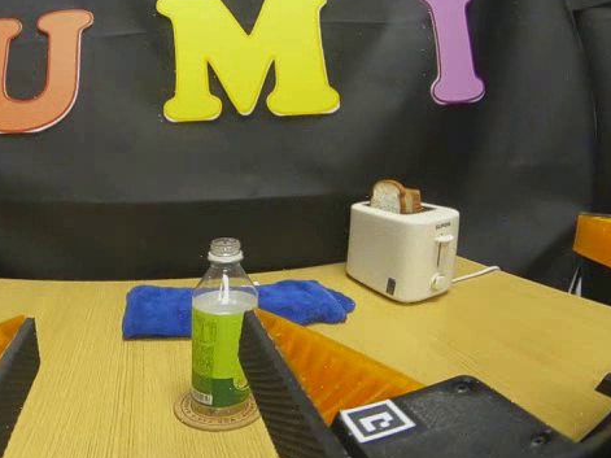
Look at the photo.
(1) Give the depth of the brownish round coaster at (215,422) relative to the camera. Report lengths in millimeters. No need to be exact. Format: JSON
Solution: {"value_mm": 337}
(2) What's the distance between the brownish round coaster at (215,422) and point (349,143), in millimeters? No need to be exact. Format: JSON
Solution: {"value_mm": 579}
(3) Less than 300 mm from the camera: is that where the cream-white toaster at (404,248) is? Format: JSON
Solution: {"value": false}
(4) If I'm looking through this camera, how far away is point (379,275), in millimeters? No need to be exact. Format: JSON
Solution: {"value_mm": 681}
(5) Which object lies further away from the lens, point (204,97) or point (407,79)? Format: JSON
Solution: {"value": "point (407,79)"}
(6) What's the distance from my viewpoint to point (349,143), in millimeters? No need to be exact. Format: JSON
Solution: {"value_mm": 752}
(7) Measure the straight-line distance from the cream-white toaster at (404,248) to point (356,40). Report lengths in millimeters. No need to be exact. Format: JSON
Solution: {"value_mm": 443}
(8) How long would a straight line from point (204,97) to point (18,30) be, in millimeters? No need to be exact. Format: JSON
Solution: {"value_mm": 395}
